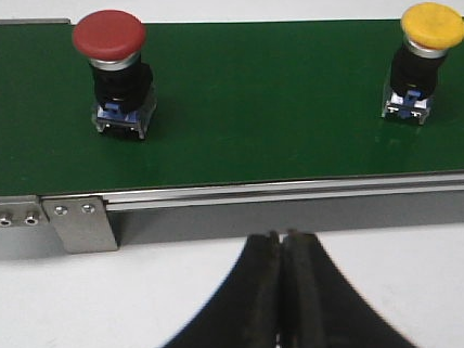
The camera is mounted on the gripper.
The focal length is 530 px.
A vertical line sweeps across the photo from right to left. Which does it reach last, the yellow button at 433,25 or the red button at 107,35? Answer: the red button
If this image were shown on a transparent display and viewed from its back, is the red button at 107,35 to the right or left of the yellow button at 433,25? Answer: right
